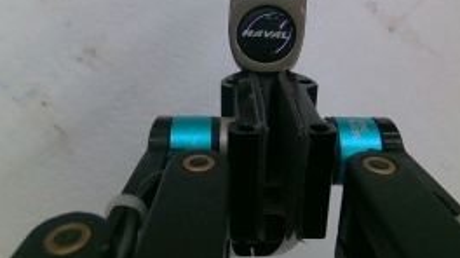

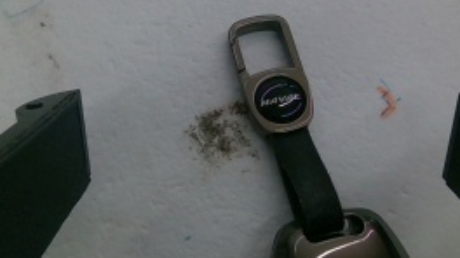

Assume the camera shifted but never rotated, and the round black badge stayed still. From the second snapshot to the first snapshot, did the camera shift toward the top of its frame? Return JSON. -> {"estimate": "no"}
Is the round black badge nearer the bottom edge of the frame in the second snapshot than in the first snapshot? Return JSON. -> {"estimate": "yes"}
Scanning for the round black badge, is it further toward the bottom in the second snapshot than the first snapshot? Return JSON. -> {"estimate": "yes"}
